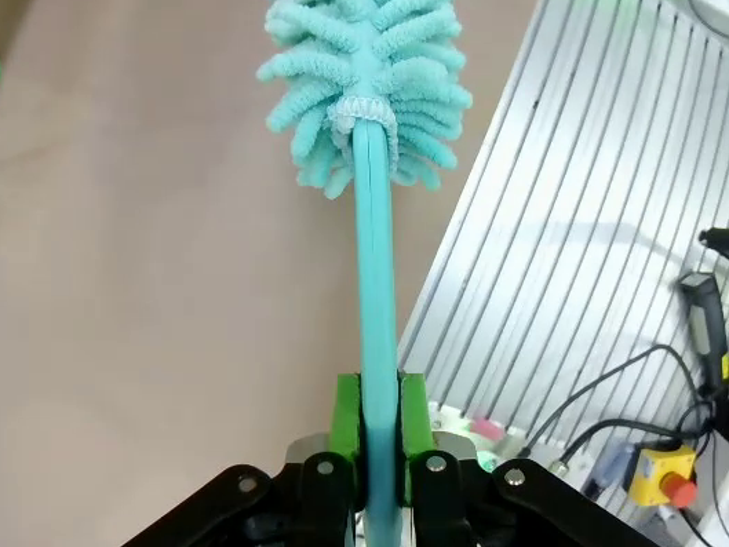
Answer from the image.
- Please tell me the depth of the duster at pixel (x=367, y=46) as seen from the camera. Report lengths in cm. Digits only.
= 13
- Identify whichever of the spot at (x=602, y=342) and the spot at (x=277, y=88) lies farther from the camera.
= spot at (x=602, y=342)
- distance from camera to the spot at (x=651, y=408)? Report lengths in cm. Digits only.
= 57
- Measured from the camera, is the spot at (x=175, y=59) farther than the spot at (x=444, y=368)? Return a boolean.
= false
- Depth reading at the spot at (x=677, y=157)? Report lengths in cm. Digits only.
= 54
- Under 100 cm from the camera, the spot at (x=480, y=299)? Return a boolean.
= true
